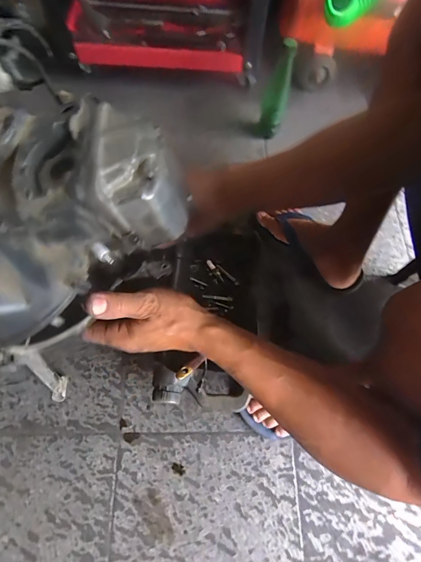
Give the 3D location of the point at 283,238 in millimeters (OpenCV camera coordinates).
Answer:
(151, -88, 665)

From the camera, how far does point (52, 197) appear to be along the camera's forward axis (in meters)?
0.247

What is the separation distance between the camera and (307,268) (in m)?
0.665

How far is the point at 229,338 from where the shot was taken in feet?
1.036

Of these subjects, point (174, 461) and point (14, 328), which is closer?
point (14, 328)

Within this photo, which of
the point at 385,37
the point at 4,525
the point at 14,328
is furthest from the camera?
the point at 385,37

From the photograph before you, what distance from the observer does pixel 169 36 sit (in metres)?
0.783

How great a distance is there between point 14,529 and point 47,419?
0.155 metres

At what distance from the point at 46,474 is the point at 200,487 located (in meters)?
0.249

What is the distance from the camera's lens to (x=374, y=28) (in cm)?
74.4

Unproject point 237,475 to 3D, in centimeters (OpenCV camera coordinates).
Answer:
(4.5, 32.1, 52.7)

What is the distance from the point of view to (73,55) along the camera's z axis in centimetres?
77.6

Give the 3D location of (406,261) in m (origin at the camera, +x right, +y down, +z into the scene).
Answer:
(0.420, -0.042, 0.686)

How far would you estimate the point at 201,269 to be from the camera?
0.673m

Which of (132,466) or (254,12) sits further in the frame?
(254,12)

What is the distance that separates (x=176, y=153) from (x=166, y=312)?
22.12 inches

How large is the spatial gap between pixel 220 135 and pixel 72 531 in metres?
0.847

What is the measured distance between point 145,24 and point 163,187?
0.766 metres

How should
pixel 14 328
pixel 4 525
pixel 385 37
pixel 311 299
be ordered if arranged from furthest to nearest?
pixel 385 37 > pixel 311 299 > pixel 4 525 > pixel 14 328

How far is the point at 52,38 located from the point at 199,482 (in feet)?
4.125

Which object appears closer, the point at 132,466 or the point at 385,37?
the point at 132,466

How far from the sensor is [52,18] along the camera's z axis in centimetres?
90.7

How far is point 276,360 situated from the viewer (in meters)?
0.317
